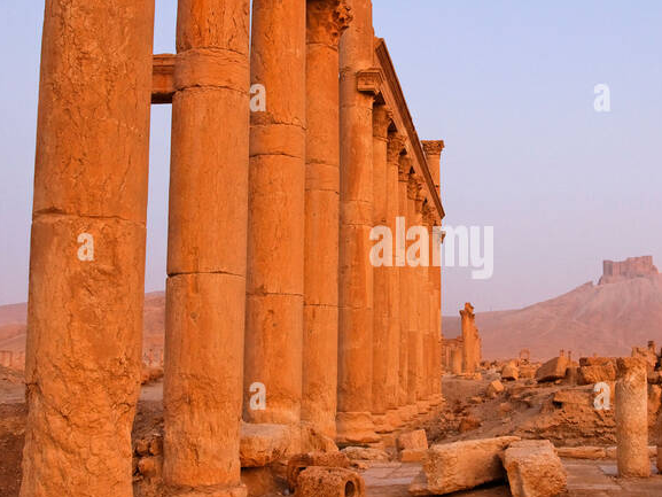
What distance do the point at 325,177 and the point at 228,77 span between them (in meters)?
5.55

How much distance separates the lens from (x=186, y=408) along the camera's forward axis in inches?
355

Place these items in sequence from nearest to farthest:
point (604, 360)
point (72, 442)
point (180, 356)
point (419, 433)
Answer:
1. point (72, 442)
2. point (180, 356)
3. point (419, 433)
4. point (604, 360)

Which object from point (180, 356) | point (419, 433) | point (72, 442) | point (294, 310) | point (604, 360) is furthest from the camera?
point (604, 360)

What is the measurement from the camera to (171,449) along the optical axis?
9.07 m

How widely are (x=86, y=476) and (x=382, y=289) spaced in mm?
13783

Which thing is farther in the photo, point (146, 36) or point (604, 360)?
point (604, 360)

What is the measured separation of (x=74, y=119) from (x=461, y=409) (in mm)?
22240

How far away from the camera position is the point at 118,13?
277 inches

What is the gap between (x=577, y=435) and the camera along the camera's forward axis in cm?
1693

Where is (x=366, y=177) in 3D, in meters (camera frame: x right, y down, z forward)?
(0.80, -1.51, 18.30)

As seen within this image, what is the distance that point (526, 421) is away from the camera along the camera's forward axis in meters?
17.9

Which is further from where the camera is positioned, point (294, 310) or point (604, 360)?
point (604, 360)

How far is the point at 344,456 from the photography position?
40.5ft

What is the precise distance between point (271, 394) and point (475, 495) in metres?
3.24

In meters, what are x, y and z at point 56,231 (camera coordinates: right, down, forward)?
(-2.07, -0.12, 6.76)

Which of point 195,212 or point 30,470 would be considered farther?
point 195,212

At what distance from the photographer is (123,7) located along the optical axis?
706cm

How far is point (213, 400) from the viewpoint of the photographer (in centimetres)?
902

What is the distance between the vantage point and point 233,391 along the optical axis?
914 centimetres

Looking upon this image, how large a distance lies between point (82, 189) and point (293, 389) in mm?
5829

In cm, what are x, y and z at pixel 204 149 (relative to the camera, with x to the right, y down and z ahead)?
(-133, -105, 945)

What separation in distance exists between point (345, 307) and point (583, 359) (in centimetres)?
914
